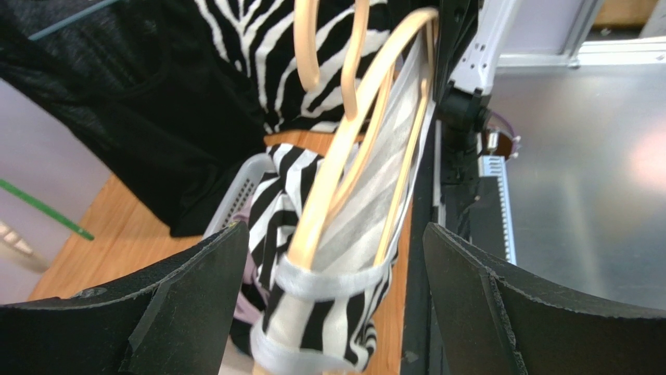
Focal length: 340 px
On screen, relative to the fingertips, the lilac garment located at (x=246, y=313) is lower.
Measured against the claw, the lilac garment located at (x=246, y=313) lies left.
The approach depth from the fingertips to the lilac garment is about 71 mm.
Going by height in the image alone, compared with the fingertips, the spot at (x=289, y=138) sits higher.
